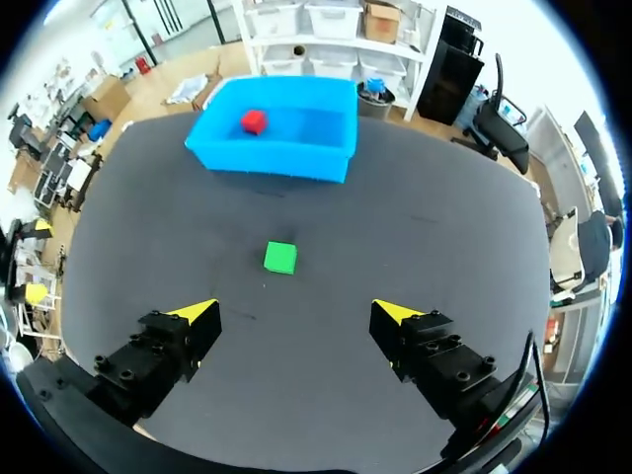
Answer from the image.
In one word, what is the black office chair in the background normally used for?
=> Sitting
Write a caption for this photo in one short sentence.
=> A robot's workspace with coloured cubes and a blue bin on a dark grey table.
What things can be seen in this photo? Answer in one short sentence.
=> A dark table holds a blue bin, a red cube and a green cube, with black gripper jaws in front and shelves and chairs behind.
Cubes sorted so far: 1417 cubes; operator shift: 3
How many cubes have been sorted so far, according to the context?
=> 1417 cubes
Distance between the spot at (282,139) and the green cube seen at (279,259) please
=> approximately 195 millimetres
distance from camera to the spot at (256,90)?
=> approximately 299 millimetres
I'd like the distance from the camera to the box seen at (272,158).
=> approximately 251 millimetres
